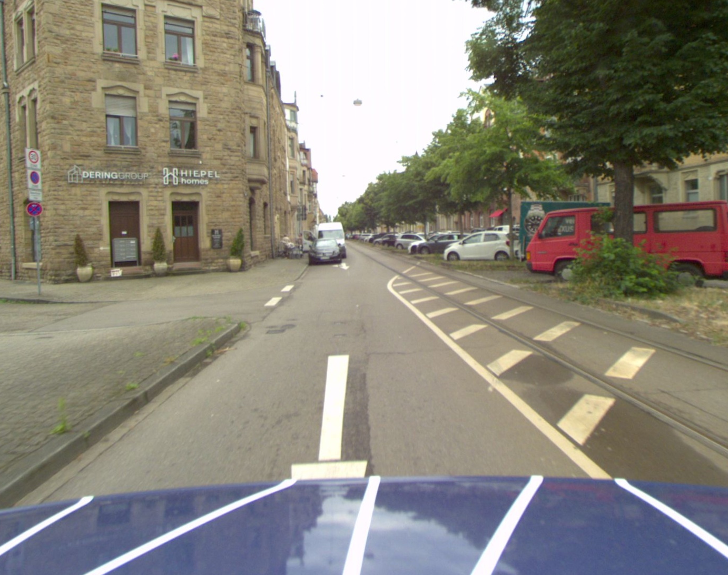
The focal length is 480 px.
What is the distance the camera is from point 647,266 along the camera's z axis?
8819 mm

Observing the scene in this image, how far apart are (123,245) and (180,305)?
7.70 metres

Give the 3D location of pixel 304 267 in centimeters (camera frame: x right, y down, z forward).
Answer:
(-309, -110, 2471)

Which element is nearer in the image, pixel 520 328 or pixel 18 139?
pixel 520 328

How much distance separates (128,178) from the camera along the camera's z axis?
60.6 ft

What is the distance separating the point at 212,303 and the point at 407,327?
663 centimetres

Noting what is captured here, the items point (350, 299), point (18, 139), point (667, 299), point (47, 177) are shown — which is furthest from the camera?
point (18, 139)

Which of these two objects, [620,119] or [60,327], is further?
[60,327]

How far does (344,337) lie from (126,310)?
714cm

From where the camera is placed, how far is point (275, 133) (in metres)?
32.4

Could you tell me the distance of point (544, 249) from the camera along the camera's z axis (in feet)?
39.1

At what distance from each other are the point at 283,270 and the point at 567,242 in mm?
14100

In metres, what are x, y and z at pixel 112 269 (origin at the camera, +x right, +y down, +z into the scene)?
(-9.85, -0.76, 19.04)

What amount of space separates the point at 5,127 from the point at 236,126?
9.74 m

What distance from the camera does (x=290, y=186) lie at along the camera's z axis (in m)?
45.9

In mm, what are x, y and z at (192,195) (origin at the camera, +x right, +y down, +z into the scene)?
(-7087, -3844, 19690)

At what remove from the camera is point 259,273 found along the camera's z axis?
21411 millimetres

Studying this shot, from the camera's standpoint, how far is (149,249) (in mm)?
19130

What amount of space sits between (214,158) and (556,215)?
14310mm

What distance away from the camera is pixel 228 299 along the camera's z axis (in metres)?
13.7

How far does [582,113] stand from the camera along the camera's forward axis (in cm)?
938

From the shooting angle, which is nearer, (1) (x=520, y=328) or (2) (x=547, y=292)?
(1) (x=520, y=328)

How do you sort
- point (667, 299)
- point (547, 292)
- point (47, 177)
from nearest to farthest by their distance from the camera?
point (667, 299) < point (547, 292) < point (47, 177)
